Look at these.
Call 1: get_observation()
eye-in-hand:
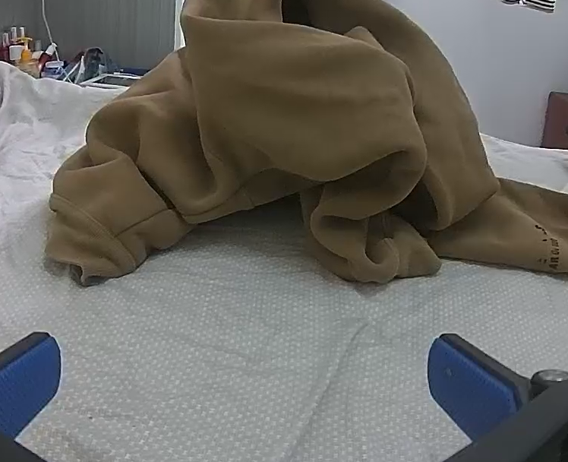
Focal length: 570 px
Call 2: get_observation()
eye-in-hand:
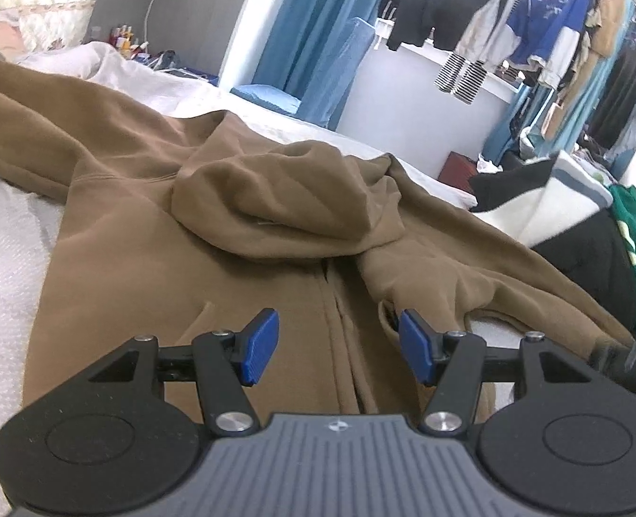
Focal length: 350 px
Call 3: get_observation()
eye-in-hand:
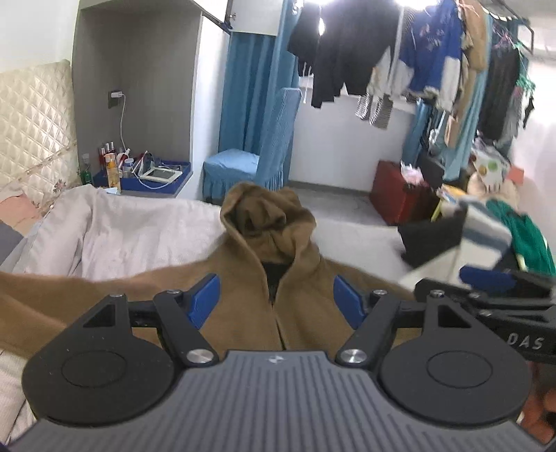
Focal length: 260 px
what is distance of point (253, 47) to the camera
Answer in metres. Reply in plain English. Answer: Point (253, 47) sits about 1.74 m away.
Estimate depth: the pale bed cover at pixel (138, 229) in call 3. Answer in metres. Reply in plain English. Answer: The depth is 0.66 m.
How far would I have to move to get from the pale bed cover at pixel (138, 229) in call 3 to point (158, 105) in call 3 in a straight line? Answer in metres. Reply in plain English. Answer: ~0.85 m
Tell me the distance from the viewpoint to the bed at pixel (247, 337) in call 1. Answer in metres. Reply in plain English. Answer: Roughly 0.47 m.
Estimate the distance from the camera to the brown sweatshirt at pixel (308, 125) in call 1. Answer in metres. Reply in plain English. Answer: Estimated at 0.51 m.
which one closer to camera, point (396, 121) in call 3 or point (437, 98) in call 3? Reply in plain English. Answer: Should be point (437, 98) in call 3.
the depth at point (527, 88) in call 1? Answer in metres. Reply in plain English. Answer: That's 2.41 m.
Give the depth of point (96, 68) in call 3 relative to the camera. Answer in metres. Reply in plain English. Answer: Around 0.86 m.
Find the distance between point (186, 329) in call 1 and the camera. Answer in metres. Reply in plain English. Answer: Point (186, 329) in call 1 sits about 0.47 m away.
